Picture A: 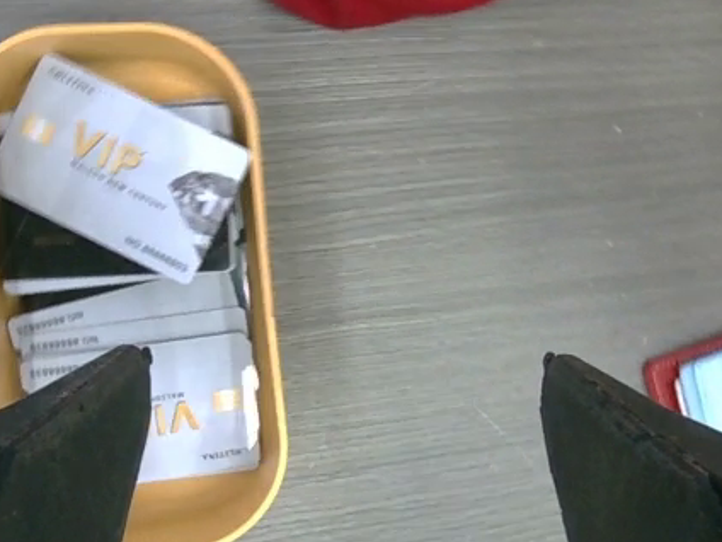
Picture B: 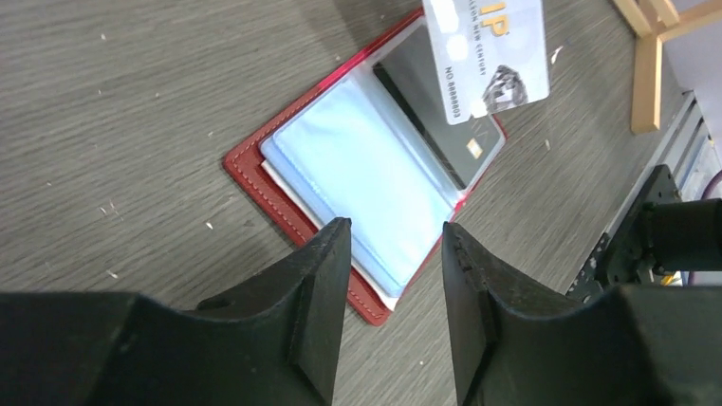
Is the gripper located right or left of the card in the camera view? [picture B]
left
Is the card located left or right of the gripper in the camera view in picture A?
left
